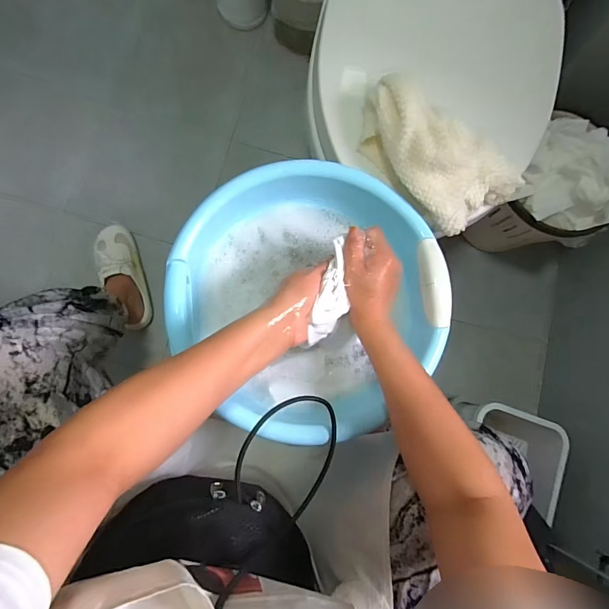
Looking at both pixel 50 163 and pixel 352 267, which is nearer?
pixel 352 267

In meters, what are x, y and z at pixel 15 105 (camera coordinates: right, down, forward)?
(-0.676, -0.466, 0.885)

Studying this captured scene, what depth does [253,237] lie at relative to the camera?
533 millimetres

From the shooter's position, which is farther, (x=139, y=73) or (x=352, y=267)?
(x=139, y=73)

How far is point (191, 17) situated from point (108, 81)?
271mm

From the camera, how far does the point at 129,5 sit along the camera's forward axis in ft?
2.93

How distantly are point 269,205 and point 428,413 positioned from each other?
1.122ft

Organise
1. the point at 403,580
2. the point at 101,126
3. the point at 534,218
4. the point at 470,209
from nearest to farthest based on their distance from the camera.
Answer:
the point at 403,580 < the point at 470,209 < the point at 534,218 < the point at 101,126

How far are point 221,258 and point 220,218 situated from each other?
56 millimetres

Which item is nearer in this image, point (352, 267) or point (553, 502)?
point (352, 267)

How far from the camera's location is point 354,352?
0.52 meters

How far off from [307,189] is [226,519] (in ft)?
1.36

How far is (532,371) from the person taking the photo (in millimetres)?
924

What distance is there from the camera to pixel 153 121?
2.973 ft

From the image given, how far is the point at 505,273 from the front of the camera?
943 millimetres

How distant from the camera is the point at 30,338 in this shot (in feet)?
1.48

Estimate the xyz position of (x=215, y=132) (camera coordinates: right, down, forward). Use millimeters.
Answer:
(-226, -433, 954)

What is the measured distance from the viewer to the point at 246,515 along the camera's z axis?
0.37 metres

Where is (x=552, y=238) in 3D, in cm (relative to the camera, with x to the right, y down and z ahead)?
(49.6, -13.2, 75.6)

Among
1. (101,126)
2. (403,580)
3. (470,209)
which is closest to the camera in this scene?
(403,580)

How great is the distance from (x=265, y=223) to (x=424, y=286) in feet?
0.77

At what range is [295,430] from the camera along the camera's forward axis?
17.17 inches

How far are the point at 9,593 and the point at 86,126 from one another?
93.5 centimetres
